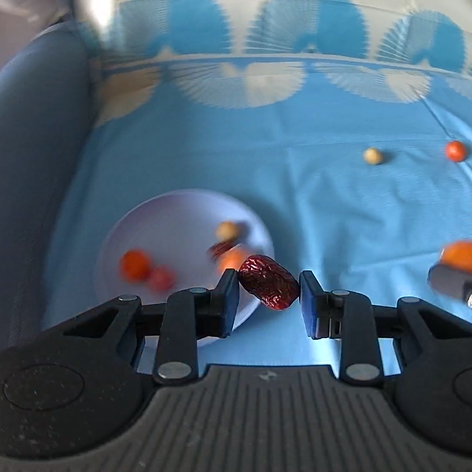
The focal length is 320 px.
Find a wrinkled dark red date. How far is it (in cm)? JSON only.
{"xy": [264, 278], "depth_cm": 14.3}
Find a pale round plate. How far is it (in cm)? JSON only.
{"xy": [173, 225], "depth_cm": 37.6}
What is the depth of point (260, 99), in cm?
56.0
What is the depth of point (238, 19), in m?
0.557
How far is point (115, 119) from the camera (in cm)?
52.0
